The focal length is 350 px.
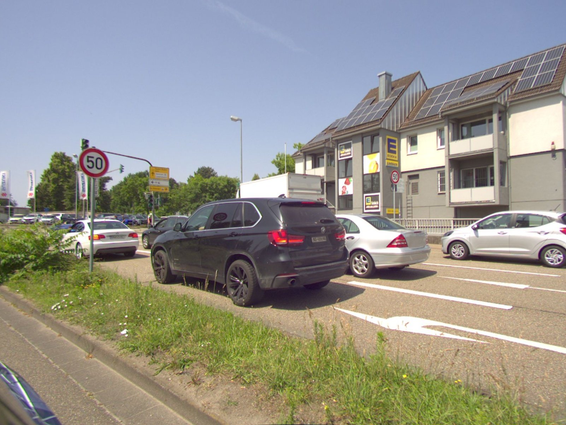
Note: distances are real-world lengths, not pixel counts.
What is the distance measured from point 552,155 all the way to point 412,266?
59.8 ft

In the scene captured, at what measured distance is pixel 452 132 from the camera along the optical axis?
23951 mm

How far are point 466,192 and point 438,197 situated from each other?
3.12 metres

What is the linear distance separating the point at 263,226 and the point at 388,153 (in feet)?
75.9

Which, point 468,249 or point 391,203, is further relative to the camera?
point 391,203

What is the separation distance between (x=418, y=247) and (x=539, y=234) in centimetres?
446

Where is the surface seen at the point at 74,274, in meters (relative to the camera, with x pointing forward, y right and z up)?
(7.97, -4.56, -1.32)

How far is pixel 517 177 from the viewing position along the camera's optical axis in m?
20.7

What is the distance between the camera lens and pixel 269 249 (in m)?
5.00

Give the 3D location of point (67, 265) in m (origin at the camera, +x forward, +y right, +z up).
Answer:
(8.14, -4.80, -1.15)

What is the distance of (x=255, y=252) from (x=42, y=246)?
18.0 ft

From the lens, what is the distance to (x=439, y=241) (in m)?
7.40

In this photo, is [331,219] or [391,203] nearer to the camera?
[331,219]

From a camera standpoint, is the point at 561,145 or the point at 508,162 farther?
the point at 508,162

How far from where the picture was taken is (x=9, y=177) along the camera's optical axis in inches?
2140

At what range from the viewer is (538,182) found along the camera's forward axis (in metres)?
19.8

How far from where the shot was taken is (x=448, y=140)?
27.4 m

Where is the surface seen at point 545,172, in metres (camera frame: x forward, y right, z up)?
(19.58, 15.11, 2.23)

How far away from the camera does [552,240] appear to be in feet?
28.5

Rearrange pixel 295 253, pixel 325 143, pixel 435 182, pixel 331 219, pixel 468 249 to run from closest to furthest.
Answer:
pixel 295 253 → pixel 331 219 → pixel 468 249 → pixel 435 182 → pixel 325 143

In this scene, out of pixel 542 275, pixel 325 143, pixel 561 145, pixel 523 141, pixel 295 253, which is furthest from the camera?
pixel 325 143

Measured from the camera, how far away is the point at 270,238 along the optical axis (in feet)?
16.7

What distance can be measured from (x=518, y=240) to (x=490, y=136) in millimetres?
13964
